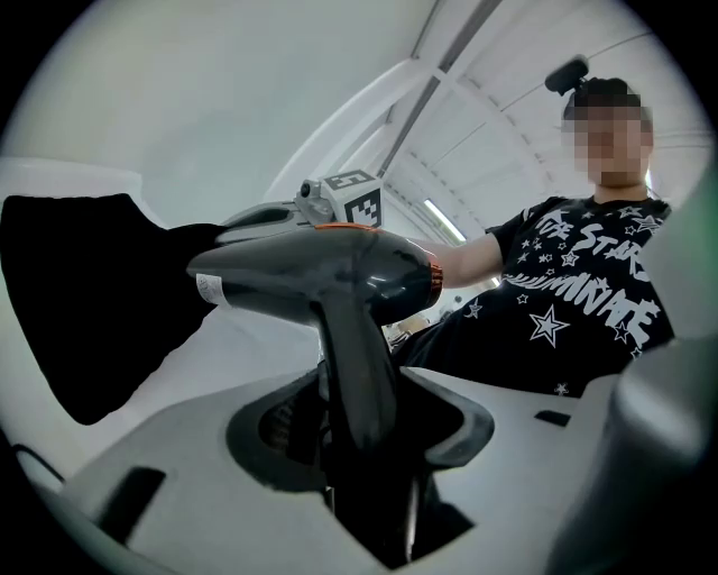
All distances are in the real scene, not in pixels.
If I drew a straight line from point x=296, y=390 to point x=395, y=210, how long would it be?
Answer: The actual distance between point x=296, y=390 and point x=395, y=210 is close to 445 cm.
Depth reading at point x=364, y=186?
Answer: The z-distance from the camera to point x=364, y=186 is 17 cm.
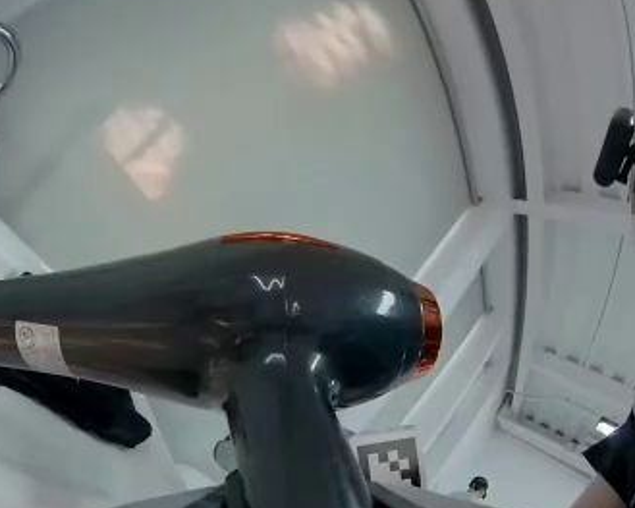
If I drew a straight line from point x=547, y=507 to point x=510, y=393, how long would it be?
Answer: The actual distance between point x=547, y=507 and point x=510, y=393 is close to 165 cm.
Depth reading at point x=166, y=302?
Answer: The z-distance from the camera to point x=166, y=302 is 10 cm.
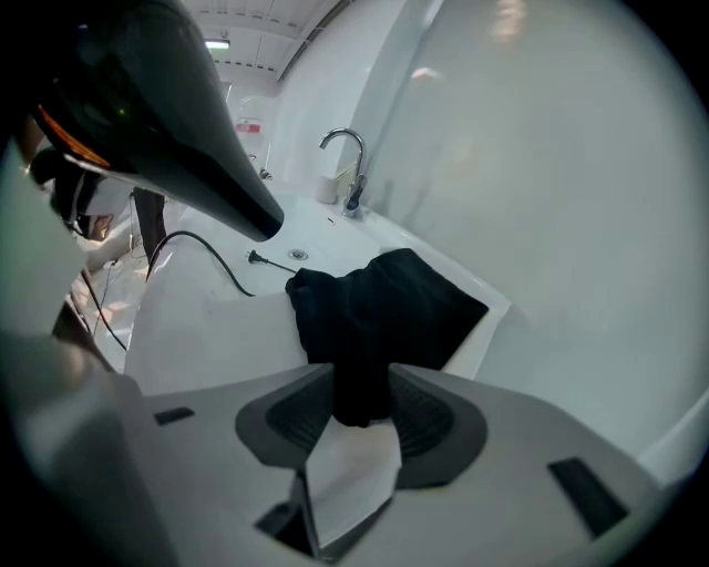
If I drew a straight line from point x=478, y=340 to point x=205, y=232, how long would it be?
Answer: The actual distance between point x=478, y=340 and point x=205, y=232 is close to 67 cm.
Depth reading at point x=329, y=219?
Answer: The z-distance from the camera to point x=329, y=219 is 52 cm.
